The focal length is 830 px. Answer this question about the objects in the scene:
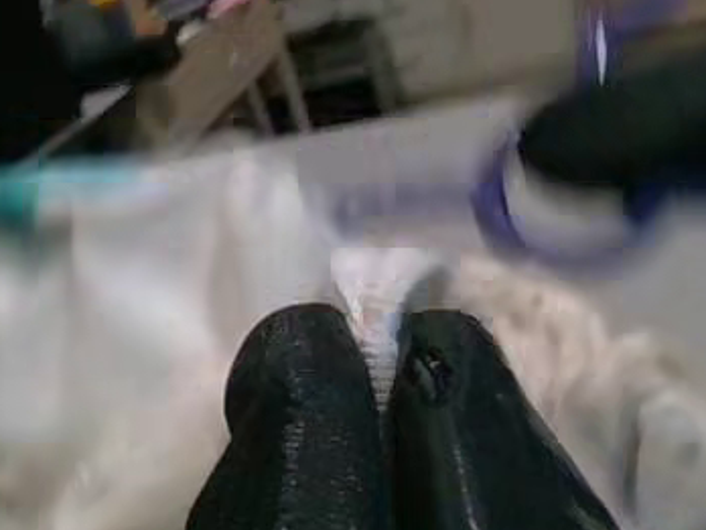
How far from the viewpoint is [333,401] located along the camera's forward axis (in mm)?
71

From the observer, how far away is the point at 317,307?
0.089 metres

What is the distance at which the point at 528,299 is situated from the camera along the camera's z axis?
419mm

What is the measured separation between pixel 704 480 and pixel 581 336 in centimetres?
10.2

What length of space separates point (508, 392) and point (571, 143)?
113 millimetres

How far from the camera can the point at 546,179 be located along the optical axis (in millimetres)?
181

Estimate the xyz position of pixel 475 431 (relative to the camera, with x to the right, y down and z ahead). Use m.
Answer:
(0.010, 0.014, 0.069)

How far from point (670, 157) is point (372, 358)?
0.107 meters

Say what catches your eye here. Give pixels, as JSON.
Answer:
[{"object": "white garment", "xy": [98, 405]}]

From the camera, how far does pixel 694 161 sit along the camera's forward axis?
168 mm

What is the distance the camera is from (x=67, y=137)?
3.287ft

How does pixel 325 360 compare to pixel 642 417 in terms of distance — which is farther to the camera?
pixel 642 417

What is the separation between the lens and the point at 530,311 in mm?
408

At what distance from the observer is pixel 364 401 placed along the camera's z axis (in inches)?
2.90

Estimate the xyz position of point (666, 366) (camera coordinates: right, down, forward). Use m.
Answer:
(0.135, 0.044, 0.362)

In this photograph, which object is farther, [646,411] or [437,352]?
[646,411]
